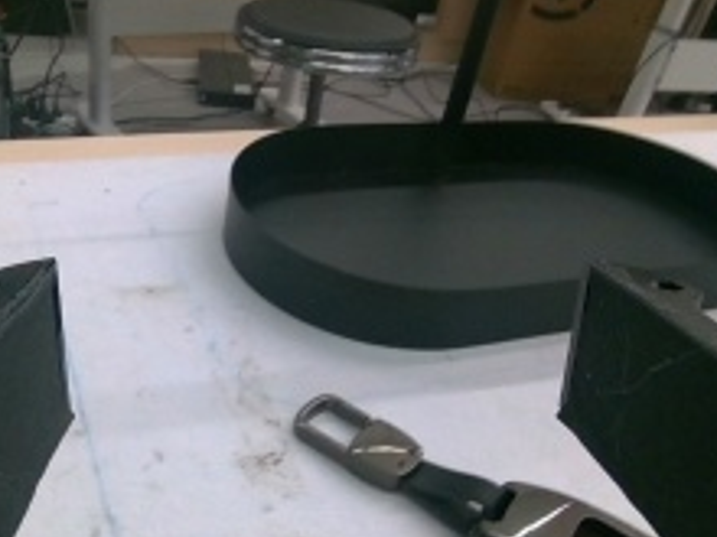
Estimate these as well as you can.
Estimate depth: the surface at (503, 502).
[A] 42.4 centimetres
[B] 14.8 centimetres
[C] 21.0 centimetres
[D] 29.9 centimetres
C
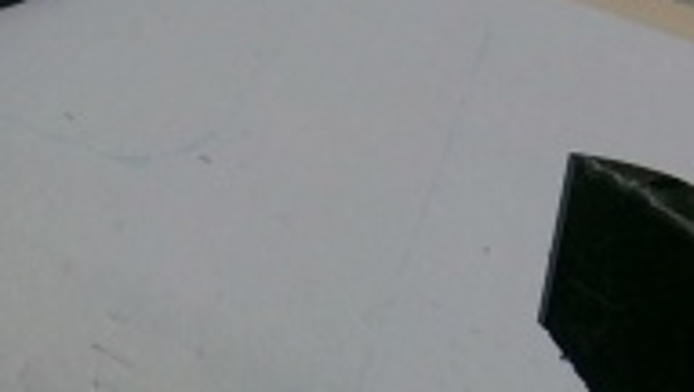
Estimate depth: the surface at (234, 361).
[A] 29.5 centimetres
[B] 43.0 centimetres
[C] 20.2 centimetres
C
